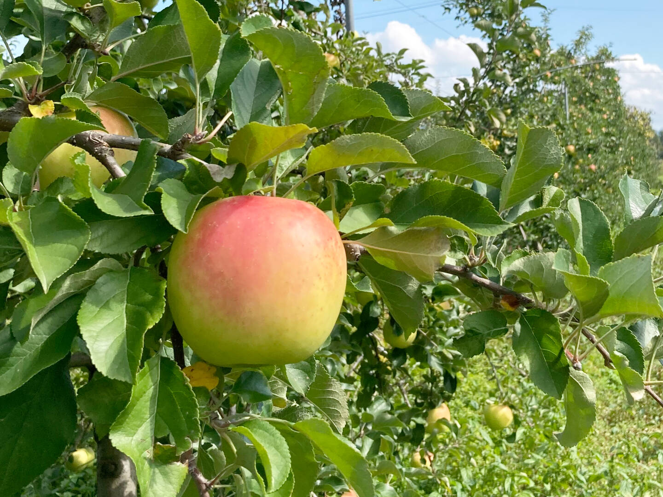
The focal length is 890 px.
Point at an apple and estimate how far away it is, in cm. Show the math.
Position in the image: (257, 280)
Opposite edges: (174, 321), (340, 239)
Size in pixels = sqrt((340 - 174)^2 + (321 - 239)^2) = 185 px
Real size ≈ 8.7 cm
Depth = focal length * real size / size in pixels = 890 * 8.7 / 185 = 41.9 cm
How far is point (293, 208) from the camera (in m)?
0.430
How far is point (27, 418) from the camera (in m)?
0.427
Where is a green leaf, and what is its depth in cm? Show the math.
Position in the image: (446, 207)
Opposite edges: (394, 198), (511, 224)
Size in pixels = sqrt((511 - 394)^2 + (224 - 198)^2) = 120 px
Real size ≈ 6.5 cm
Depth = focal length * real size / size in pixels = 890 * 6.5 / 120 = 48.2 cm
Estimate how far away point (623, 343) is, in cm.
54.0
